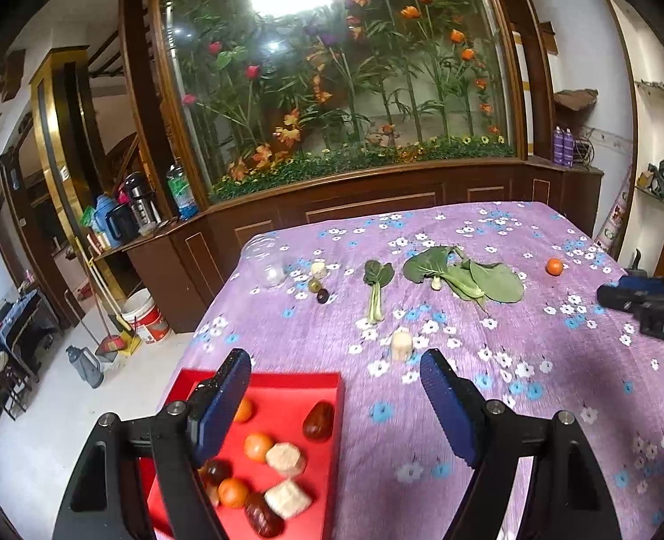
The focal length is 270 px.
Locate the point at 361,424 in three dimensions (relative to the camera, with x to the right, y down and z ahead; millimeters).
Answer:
(31, 165, 253)

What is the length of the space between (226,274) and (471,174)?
1.509 m

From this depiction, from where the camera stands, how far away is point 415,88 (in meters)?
1.078

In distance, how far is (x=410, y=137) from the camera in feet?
3.959

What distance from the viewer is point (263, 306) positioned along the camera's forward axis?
18.58 inches

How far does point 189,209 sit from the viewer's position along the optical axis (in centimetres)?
131.9

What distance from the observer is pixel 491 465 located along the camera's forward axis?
4.6 cm

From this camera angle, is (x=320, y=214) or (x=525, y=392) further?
(x=320, y=214)

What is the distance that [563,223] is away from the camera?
0.479 m

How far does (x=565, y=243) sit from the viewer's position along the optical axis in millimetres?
427

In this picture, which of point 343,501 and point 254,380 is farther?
point 254,380

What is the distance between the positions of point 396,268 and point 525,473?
39.4 centimetres

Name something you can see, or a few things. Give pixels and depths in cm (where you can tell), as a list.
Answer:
- pale chunk (401,345): 30.0 cm
- purple flowered tablecloth (534,401): 20.9 cm
- loose orange (554,266): 35.4 cm
- smaller stalk (377,291): 42.6 cm
- clear glass jar (267,265)
- red tray (293,378): 29.6 cm

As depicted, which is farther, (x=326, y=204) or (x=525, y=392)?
(x=326, y=204)

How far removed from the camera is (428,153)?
1.212m

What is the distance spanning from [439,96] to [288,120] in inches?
30.91

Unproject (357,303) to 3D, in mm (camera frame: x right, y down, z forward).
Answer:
(41, 54, 425)

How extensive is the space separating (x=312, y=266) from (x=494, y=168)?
1.224 metres
